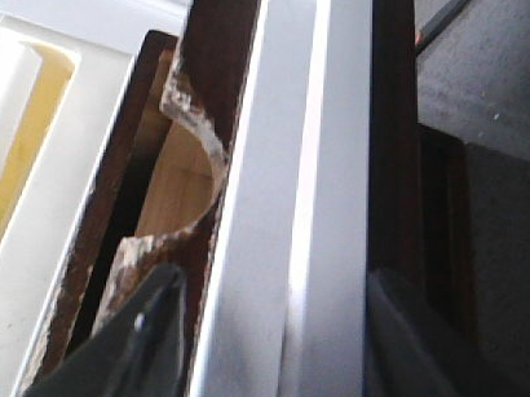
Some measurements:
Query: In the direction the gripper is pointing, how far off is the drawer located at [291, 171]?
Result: 0.5 in
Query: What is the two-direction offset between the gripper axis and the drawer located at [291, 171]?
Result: right 0.2 in, then up 0.9 in
